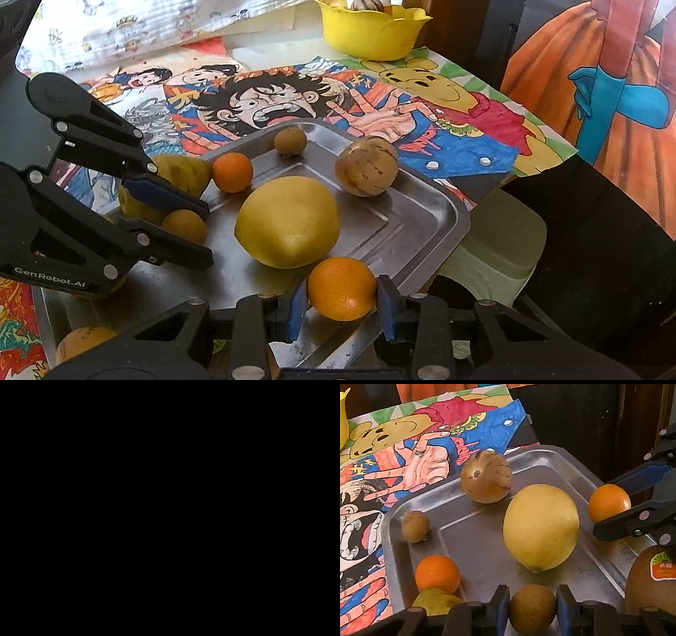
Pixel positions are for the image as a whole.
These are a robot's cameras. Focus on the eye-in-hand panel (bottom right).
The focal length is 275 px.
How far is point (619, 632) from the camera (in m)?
0.079
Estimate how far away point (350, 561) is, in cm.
22.6
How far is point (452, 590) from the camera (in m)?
0.186
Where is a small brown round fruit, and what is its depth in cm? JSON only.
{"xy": [532, 615], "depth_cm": 13.7}
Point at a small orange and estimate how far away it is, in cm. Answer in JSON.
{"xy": [610, 503], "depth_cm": 18.8}
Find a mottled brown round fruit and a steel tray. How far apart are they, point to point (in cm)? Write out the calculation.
Mottled brown round fruit: at (486, 476), depth ≈ 23.4 cm
Steel tray: at (470, 528), depth ≈ 24.1 cm
Difference in the image plane ≈ 4.7 cm
Depth difference = 24.1 - 23.4 = 0.7 cm
Distance = √(difference in the image plane² + depth difference²) = √(4.7² + 0.7²) = 4.8 cm
